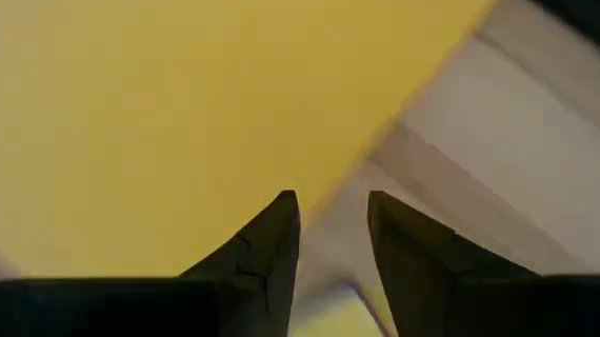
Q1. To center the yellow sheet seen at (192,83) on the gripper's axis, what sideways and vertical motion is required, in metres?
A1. 0.077 m to the left, then 0.022 m up.

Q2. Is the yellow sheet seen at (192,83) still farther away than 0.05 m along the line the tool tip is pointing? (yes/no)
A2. Yes.

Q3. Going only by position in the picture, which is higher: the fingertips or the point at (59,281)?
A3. The fingertips.

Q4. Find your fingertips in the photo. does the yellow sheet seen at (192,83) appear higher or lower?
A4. Higher.

